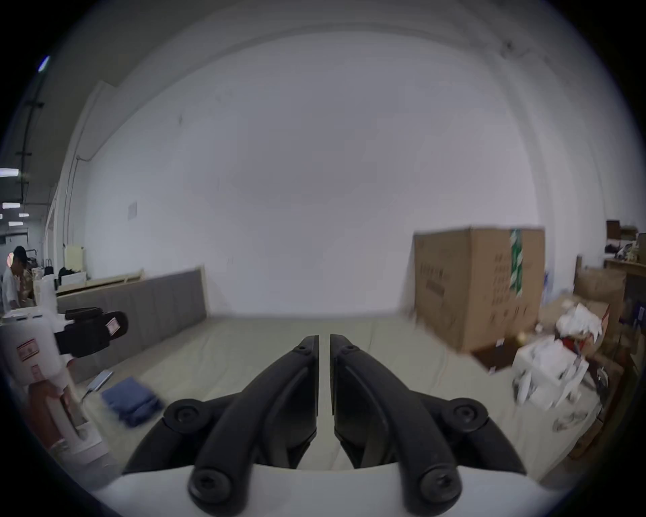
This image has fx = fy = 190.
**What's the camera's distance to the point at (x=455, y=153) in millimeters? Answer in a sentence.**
The camera's distance to the point at (x=455, y=153) comes out to 1035 mm.

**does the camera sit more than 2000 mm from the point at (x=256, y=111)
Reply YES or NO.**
NO.

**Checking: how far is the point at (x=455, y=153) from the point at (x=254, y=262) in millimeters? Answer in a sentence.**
The estimated distance from the point at (x=254, y=262) to the point at (x=455, y=153) is 1644 mm.

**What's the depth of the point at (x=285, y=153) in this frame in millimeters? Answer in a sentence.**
The point at (x=285, y=153) sits 1154 mm from the camera.

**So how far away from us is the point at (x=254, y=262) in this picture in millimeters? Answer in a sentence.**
The depth of the point at (x=254, y=262) is 1240 mm.

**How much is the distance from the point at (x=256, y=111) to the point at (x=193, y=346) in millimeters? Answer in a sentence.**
The segment joining the point at (x=256, y=111) and the point at (x=193, y=346) has a length of 1637 mm.

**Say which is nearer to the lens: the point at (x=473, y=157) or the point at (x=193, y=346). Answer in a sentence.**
Between the point at (x=473, y=157) and the point at (x=193, y=346), the one that comes first in depth is the point at (x=193, y=346).

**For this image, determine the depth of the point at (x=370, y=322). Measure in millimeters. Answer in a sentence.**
The camera's distance to the point at (x=370, y=322) comes out to 1024 mm.

